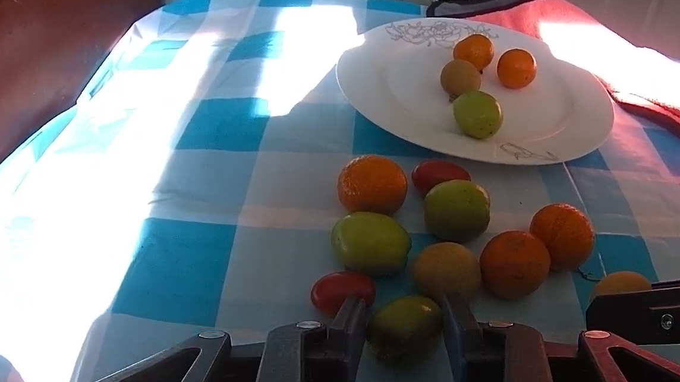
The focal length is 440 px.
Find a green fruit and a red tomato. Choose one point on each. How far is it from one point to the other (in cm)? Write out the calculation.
Green fruit: pixel (369, 243), depth ≈ 19.0 cm
Red tomato: pixel (333, 288), depth ≈ 17.9 cm
Difference across the image ≈ 2.3 cm
Depth difference = 19.0 − 17.9 = 1.1 cm
Total distance = √(difference across the image² + depth difference²) = √(2.3² + 1.1²) = 2.5 cm
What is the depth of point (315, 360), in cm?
9.9
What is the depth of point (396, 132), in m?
0.251
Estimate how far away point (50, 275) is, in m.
0.178
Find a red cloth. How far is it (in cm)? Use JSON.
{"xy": [649, 84], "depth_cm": 33.8}
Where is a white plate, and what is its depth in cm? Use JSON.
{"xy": [557, 119], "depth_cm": 29.6}
